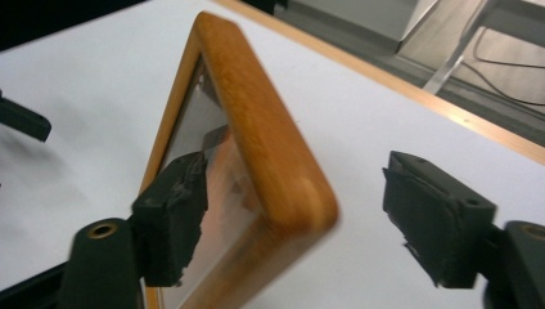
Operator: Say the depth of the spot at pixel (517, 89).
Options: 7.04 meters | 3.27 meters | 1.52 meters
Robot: 1.52 meters
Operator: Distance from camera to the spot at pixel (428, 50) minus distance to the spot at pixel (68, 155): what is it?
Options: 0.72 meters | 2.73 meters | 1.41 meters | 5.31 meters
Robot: 1.41 meters
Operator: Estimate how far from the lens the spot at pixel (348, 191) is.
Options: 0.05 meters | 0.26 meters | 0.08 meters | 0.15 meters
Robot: 0.26 meters
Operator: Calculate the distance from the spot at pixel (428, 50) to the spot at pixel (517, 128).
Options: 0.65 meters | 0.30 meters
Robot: 0.65 meters
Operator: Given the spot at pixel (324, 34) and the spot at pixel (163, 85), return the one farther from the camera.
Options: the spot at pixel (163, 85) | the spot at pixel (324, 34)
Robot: the spot at pixel (324, 34)
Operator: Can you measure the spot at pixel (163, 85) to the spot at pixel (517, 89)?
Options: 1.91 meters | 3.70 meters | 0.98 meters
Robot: 1.91 meters
